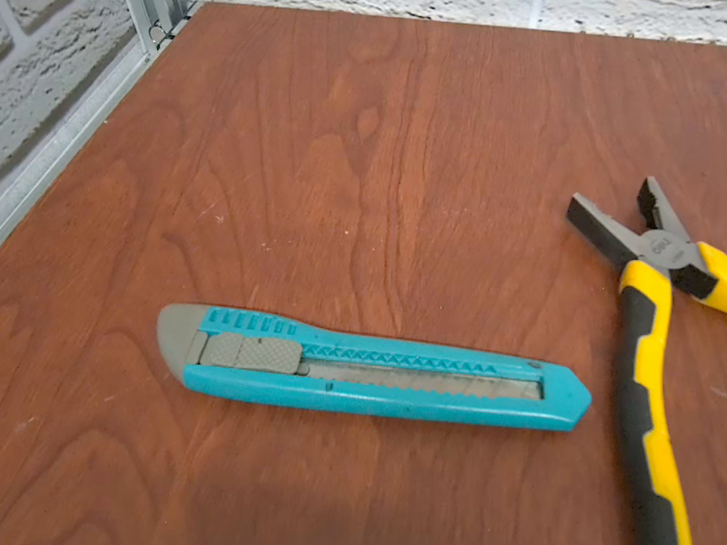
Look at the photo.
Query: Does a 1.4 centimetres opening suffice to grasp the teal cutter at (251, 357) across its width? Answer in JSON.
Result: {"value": false}
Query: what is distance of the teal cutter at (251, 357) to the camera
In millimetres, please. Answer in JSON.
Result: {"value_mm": 189}
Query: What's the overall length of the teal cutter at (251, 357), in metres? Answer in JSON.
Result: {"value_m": 0.156}
